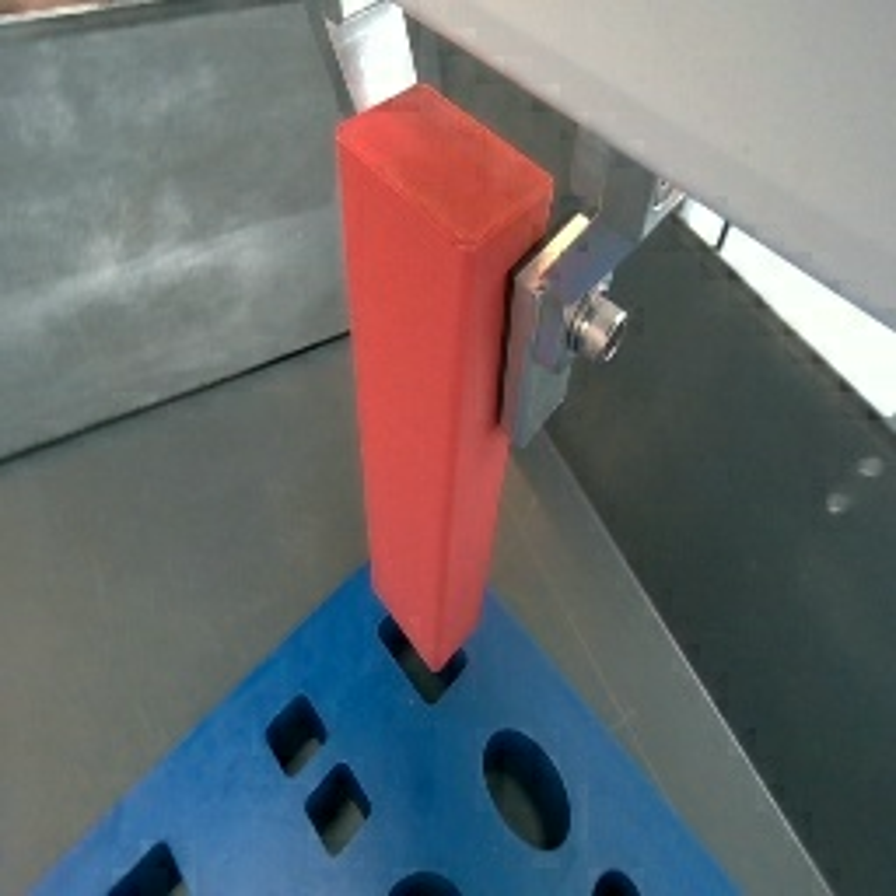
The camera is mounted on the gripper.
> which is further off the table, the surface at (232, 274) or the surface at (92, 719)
It's the surface at (232, 274).
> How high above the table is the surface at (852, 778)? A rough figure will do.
Its height is 42 mm.
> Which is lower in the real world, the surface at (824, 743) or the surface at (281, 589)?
It's the surface at (281, 589).
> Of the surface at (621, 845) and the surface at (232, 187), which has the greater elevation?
It's the surface at (232, 187).
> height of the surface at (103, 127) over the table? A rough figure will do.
Its height is 111 mm.
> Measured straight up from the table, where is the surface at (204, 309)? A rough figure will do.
Its height is 34 mm.
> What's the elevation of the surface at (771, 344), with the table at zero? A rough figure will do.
Its height is 136 mm.
